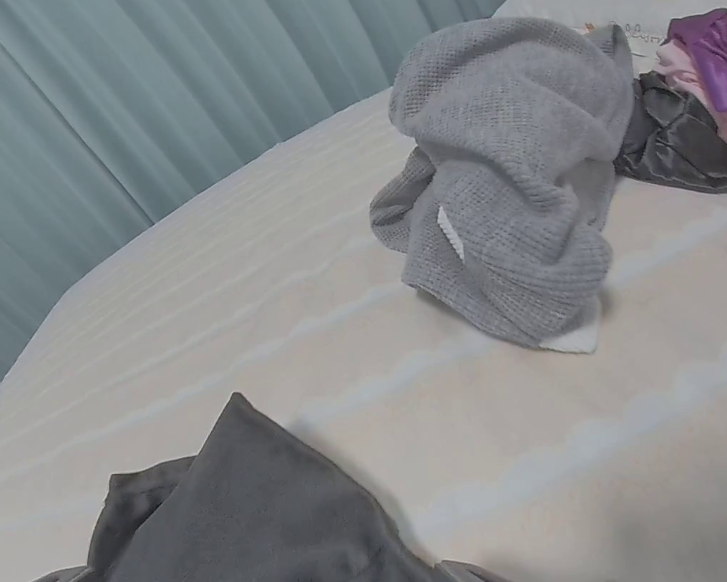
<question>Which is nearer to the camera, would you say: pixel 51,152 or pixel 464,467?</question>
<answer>pixel 464,467</answer>
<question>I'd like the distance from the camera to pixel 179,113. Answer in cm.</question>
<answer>115.6</answer>
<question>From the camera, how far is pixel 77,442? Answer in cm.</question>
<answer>26.3</answer>
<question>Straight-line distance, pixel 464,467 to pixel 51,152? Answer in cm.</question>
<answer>165.8</answer>
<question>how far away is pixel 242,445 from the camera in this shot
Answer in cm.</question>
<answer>14.4</answer>
